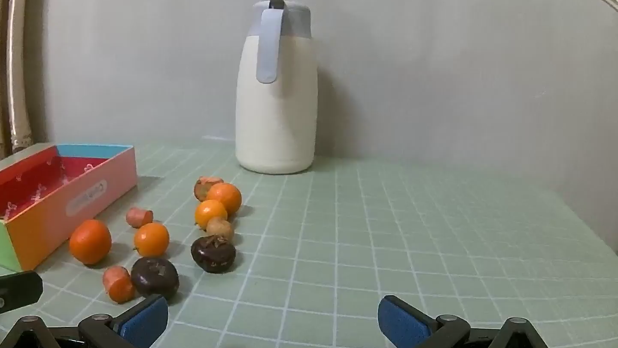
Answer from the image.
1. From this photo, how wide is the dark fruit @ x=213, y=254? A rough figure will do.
I'd estimate 38 millimeters.
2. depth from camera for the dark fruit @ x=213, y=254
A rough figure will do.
261 millimeters.
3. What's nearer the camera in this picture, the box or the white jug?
Going with the box.
